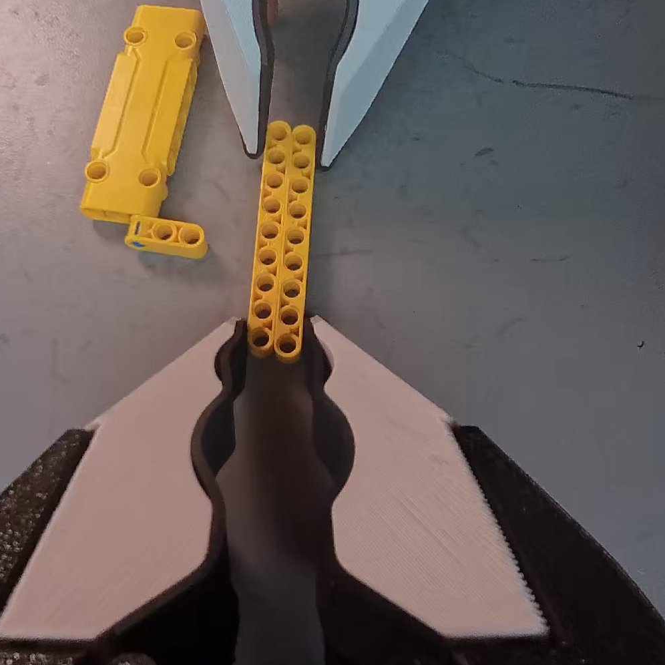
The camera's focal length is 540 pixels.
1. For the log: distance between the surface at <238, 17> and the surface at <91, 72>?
6.7 cm
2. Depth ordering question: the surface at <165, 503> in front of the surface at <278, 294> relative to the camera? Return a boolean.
true
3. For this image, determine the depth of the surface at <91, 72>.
17.9 cm
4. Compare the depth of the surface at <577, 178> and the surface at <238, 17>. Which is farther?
the surface at <577, 178>
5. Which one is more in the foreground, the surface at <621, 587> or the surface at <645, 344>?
the surface at <621, 587>
